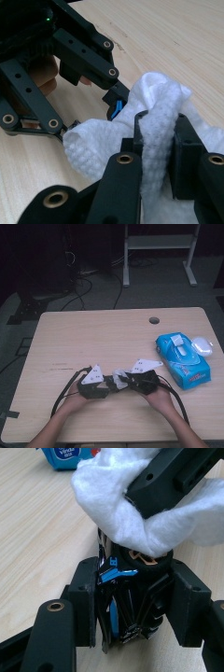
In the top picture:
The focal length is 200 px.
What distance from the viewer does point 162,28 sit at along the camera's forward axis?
331mm

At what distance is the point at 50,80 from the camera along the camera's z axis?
0.181 metres

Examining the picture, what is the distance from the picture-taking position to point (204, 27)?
329 mm

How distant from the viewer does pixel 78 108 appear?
223 mm

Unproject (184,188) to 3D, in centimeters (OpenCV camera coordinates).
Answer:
(2.6, 2.7, 6.9)

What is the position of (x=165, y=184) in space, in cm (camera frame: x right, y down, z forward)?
(2.1, 2.9, 7.9)

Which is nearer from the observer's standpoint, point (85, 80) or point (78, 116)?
point (85, 80)

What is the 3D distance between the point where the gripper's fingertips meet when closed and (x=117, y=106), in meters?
0.041

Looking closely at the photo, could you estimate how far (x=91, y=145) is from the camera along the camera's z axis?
0.259ft

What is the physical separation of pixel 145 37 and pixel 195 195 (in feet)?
0.943

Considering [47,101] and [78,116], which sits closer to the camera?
[47,101]

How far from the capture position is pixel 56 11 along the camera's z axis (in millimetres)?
147

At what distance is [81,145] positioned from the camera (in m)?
0.080

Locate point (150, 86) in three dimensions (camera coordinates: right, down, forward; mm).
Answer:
(17, -11, 87)

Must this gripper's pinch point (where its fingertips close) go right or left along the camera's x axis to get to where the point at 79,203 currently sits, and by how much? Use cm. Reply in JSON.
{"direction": "left", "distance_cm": 3.3}

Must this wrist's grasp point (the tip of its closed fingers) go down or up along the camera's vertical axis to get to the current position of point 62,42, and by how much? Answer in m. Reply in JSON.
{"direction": "up", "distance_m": 0.052}

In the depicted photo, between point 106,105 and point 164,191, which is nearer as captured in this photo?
point 164,191

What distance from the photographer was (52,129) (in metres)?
0.119

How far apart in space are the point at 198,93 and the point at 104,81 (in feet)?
0.427

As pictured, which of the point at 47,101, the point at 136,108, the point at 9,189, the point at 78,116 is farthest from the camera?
the point at 78,116

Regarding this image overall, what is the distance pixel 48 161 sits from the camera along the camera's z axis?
0.184 metres

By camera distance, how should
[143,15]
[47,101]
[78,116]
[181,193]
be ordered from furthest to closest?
1. [143,15]
2. [78,116]
3. [47,101]
4. [181,193]

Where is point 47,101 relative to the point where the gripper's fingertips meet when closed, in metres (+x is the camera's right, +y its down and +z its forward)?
(-0.061, -0.013, 0.013)

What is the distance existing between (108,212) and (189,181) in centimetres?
3.5

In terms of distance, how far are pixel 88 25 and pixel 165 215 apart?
129mm

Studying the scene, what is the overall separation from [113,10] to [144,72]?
195 mm

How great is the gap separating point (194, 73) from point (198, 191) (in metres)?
0.215
